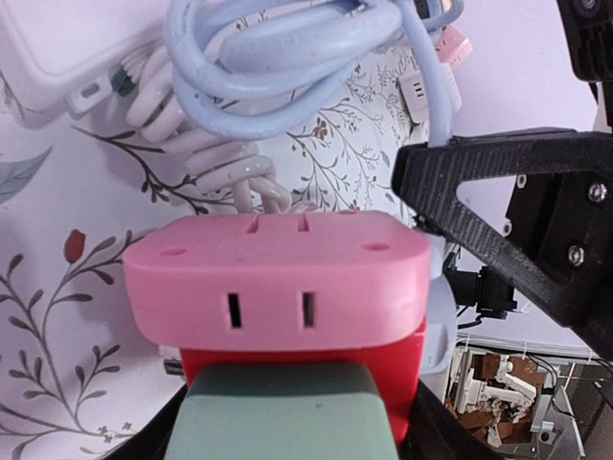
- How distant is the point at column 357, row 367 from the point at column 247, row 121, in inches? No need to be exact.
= 3
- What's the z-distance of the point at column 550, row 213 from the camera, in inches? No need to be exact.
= 4
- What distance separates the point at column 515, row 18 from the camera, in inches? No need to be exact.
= 20
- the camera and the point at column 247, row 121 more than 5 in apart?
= no
